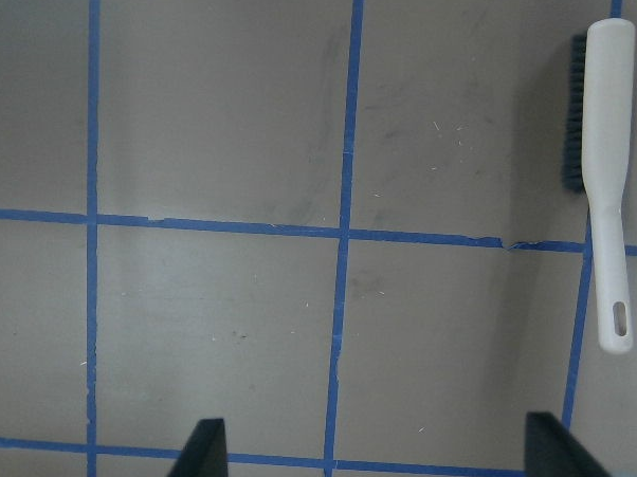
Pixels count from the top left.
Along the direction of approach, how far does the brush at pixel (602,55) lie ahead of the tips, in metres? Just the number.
0.263
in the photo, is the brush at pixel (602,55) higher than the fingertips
yes
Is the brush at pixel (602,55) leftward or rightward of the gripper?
right
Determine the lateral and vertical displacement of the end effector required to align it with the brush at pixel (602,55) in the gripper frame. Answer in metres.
right by 0.204, then up by 0.191
